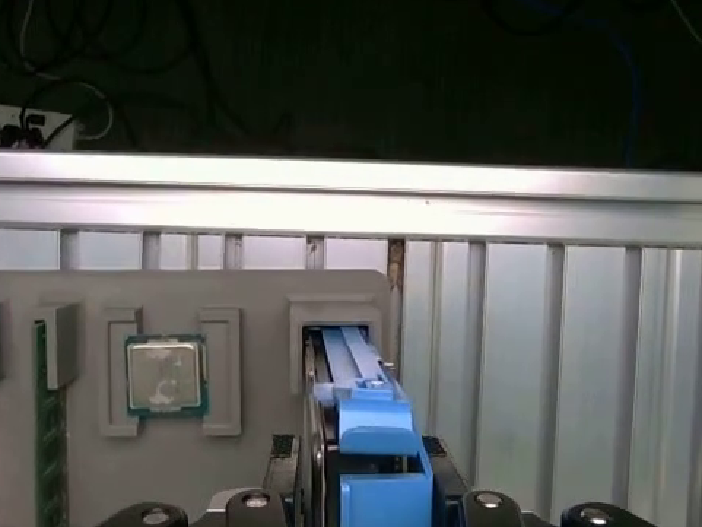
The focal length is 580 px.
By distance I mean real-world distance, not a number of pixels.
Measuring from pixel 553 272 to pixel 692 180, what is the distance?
82 mm

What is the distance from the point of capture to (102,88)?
105.7 cm

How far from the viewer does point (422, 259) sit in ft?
0.939

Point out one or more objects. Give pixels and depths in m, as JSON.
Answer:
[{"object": "grey holder tray", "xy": [257, 294], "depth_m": 0.272}, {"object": "ribbed metal table", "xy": [591, 361], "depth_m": 0.297}, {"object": "processor chip", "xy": [165, 374], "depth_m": 0.260}, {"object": "disk", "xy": [352, 370], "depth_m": 0.183}]

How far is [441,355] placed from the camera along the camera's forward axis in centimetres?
29.1

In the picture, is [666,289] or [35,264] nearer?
[35,264]

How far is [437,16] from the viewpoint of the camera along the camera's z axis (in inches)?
43.22

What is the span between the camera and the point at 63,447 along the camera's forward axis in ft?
0.879

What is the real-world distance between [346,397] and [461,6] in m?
1.111

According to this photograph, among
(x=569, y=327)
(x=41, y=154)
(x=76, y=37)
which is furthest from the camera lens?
(x=76, y=37)

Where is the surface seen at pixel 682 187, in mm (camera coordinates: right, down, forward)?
(164, -38, 289)

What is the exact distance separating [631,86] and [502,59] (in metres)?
0.265

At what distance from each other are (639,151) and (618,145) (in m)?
0.047

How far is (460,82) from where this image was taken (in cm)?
111.3

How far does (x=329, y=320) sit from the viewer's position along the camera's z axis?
0.818ft

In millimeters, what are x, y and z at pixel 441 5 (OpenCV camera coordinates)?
(175, -499, 1096)

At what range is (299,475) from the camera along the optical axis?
132 mm

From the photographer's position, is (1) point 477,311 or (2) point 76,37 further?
(2) point 76,37
